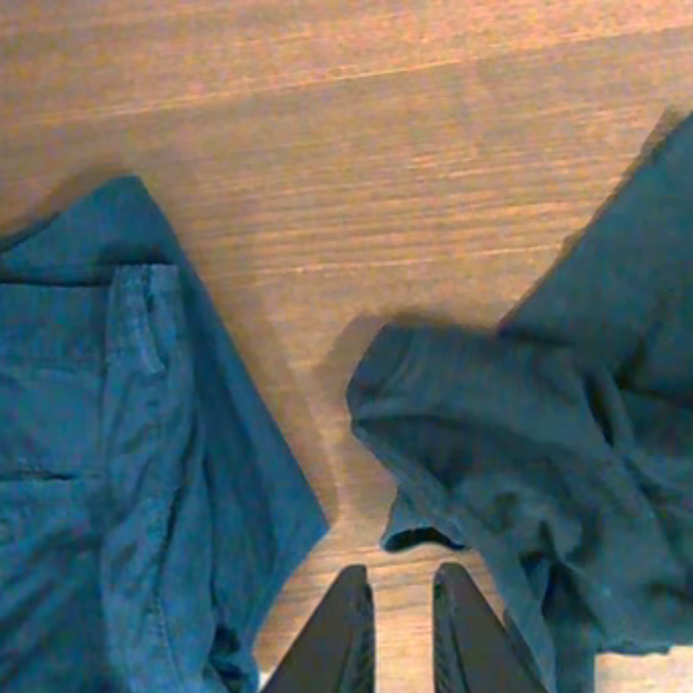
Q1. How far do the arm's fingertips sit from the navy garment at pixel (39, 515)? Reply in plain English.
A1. About 294 mm from the navy garment at pixel (39, 515).

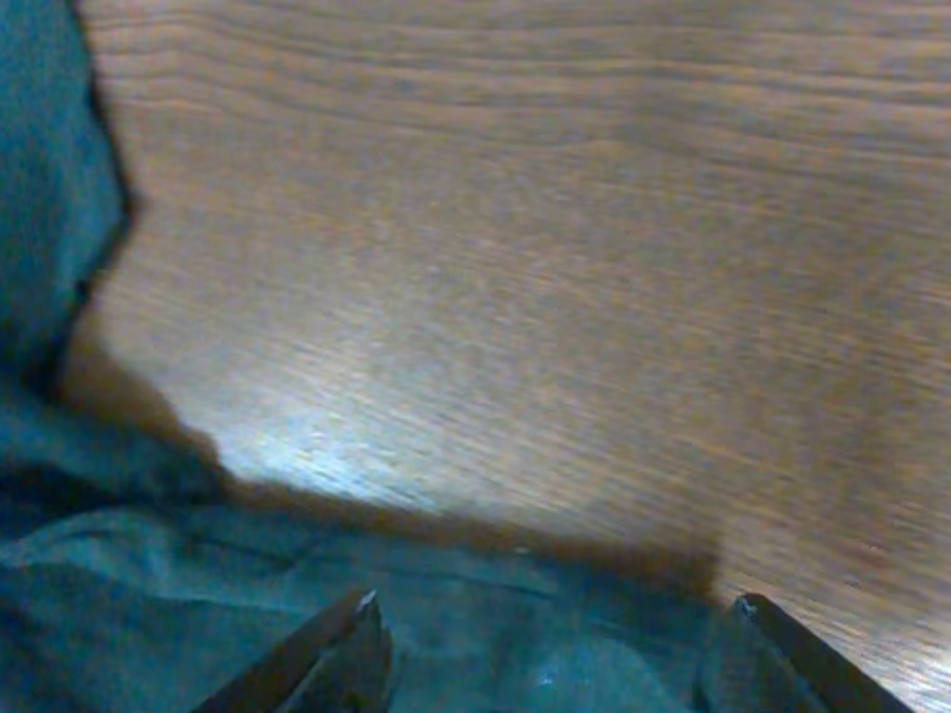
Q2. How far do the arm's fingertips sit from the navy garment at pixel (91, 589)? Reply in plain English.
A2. About 162 mm from the navy garment at pixel (91, 589).

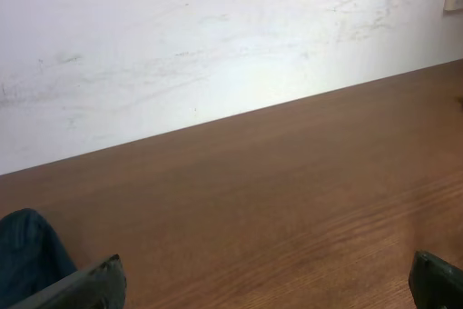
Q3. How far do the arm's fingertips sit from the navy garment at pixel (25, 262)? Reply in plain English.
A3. About 310 mm from the navy garment at pixel (25, 262).

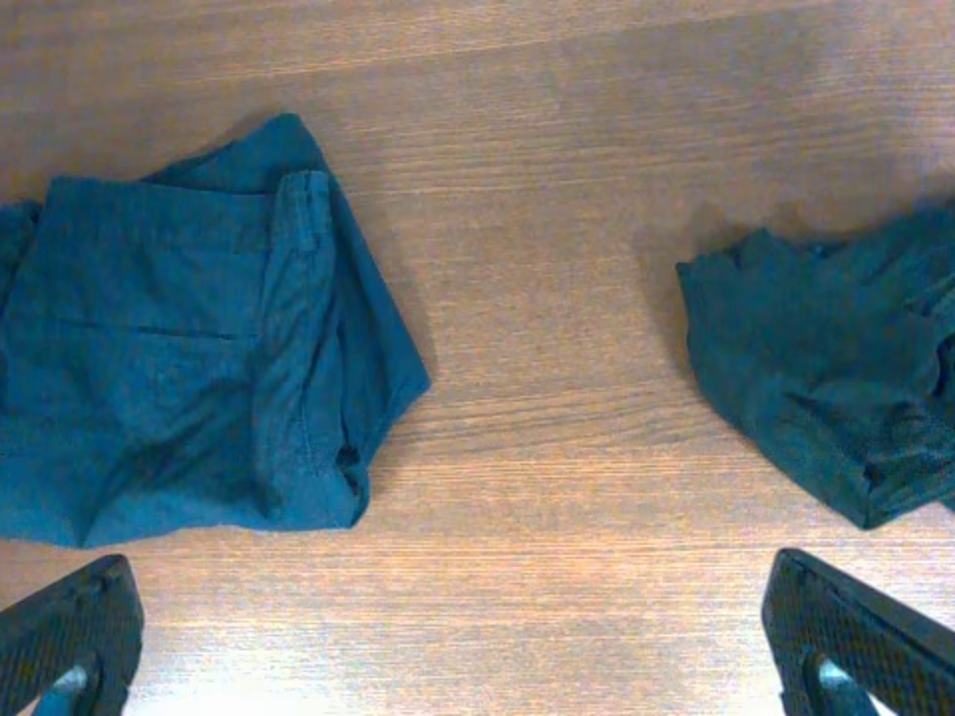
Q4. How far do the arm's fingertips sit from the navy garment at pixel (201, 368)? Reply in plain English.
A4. About 356 mm from the navy garment at pixel (201, 368).

